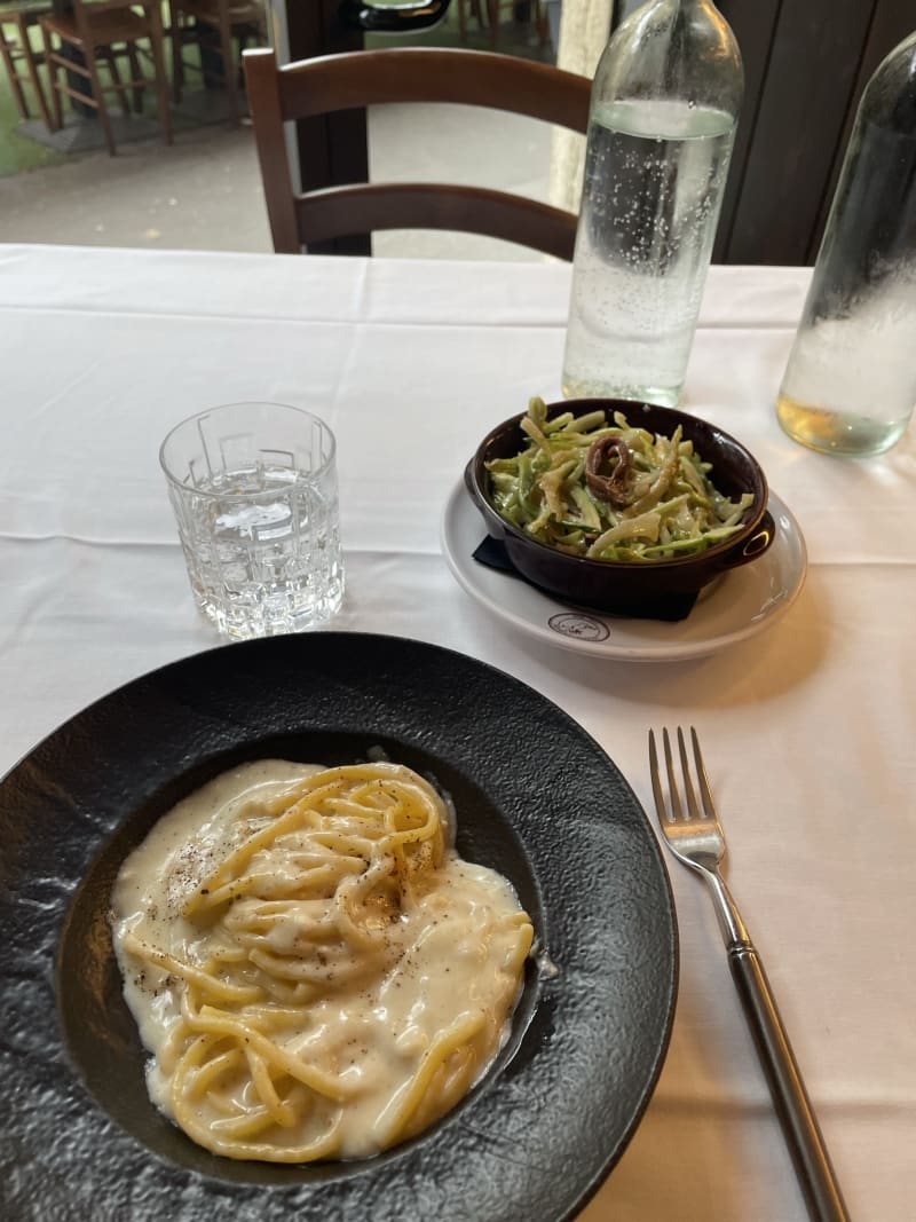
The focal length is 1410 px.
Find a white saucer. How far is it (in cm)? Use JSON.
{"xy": [636, 637], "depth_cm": 64.7}
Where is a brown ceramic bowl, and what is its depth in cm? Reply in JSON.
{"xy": [622, 575], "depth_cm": 63.4}
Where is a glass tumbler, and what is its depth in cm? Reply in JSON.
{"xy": [257, 515], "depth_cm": 68.0}
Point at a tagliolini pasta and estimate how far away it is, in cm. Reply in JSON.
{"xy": [313, 962], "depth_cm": 52.9}
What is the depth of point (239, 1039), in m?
0.51
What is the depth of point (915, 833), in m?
0.59
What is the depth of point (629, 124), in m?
0.75
